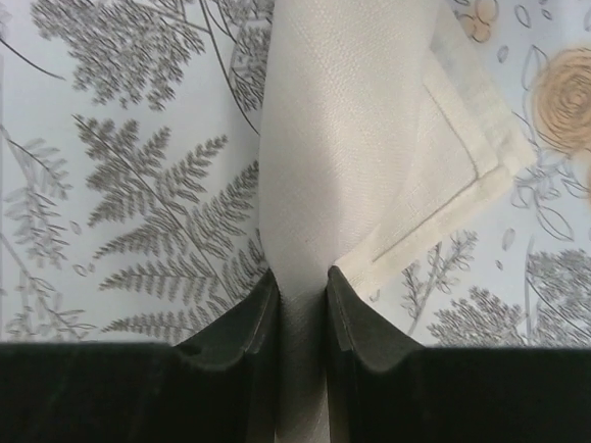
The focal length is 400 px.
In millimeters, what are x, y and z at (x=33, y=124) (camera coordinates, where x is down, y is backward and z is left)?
(-35, -147, 95)

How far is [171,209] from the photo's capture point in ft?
0.507

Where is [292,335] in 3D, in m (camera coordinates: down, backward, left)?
(0.036, -0.126, 0.001)

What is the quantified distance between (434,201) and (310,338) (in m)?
0.073

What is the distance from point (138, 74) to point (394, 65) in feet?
0.298

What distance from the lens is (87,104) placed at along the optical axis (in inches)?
5.78

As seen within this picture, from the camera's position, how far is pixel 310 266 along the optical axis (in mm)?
126

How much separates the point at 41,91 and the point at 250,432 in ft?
0.468

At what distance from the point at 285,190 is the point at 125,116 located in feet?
0.230

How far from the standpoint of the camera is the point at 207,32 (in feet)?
0.472

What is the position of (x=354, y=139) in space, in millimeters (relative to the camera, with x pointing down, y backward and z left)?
(-27, -134, -20)

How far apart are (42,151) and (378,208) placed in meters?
0.125

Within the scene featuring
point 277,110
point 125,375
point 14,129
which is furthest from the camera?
point 14,129

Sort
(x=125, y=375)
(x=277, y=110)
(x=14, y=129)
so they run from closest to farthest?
1. (x=125, y=375)
2. (x=277, y=110)
3. (x=14, y=129)

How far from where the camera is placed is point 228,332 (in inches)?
3.37

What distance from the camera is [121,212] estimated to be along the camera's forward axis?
0.506 ft

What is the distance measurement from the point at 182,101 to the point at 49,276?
0.085 m

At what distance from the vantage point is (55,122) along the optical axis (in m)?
0.147

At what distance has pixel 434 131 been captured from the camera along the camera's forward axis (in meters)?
0.150

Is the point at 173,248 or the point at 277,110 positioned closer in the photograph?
the point at 277,110

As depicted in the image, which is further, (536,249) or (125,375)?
(536,249)

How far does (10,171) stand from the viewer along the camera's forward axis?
15.0cm
